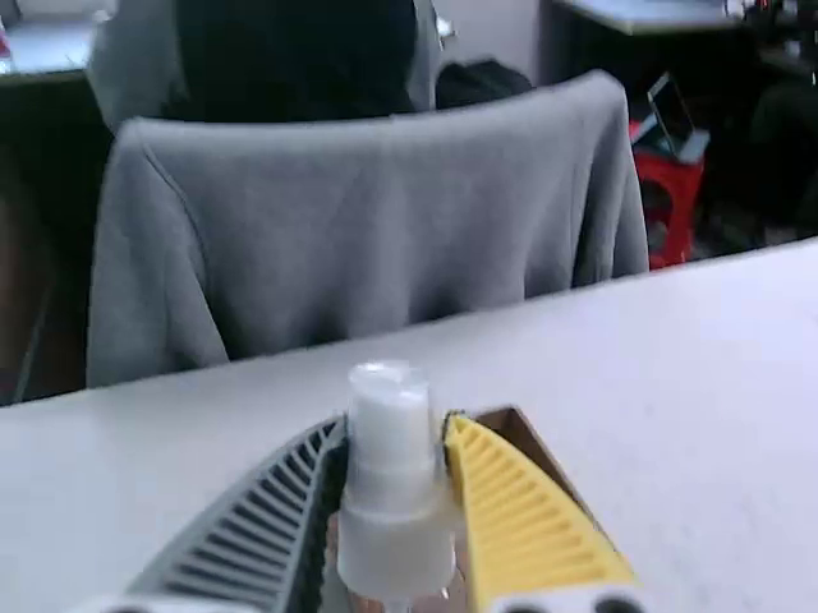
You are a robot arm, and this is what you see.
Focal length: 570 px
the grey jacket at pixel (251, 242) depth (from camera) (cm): 49.1
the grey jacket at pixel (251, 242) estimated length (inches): 20.8
